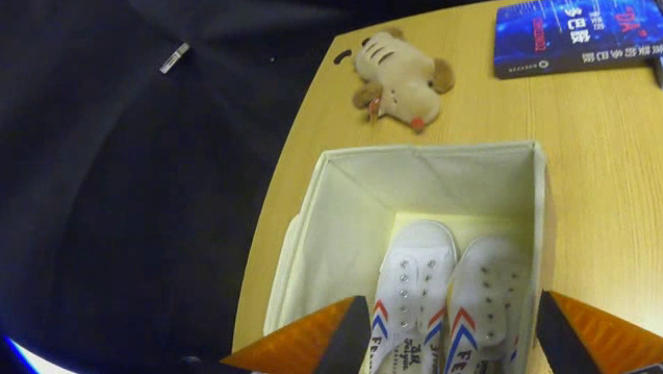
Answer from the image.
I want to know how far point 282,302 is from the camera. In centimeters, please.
Depth: 26.7 centimetres.
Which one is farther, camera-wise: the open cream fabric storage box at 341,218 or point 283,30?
Farther: point 283,30
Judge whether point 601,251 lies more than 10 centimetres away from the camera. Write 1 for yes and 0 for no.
1
